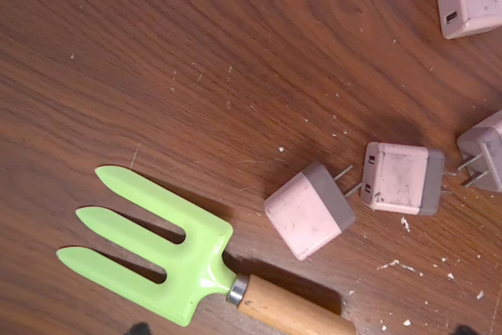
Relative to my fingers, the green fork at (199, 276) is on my left.
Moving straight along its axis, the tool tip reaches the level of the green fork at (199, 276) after 7.3 centimetres.
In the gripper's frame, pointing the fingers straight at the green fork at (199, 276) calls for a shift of 6.0 centimetres to the left and 6.0 centimetres down.
